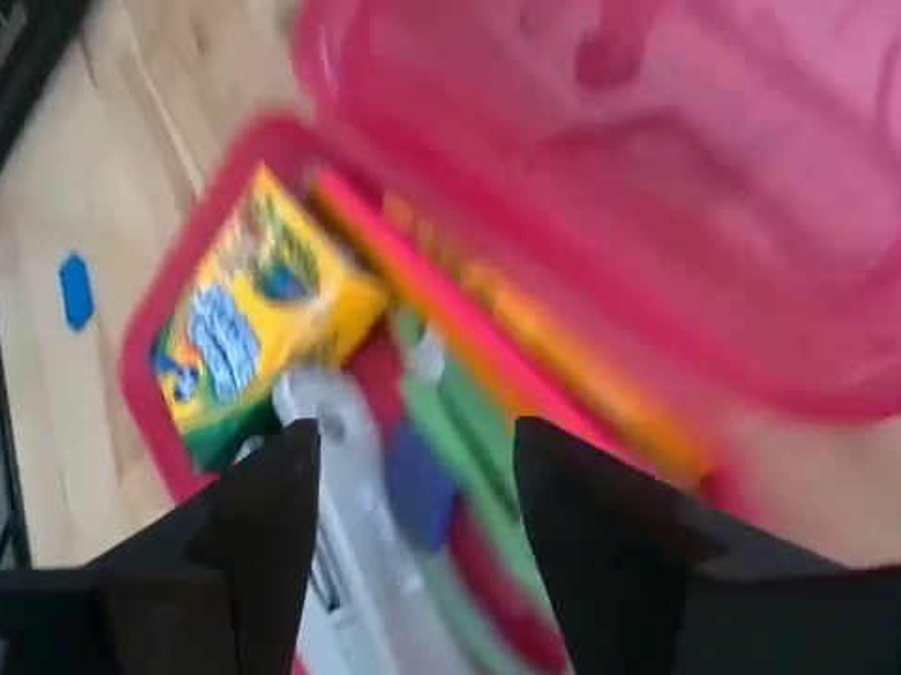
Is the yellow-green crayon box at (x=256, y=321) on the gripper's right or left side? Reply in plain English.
Left, that's it.
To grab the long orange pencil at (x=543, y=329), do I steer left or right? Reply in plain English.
Easy: right.
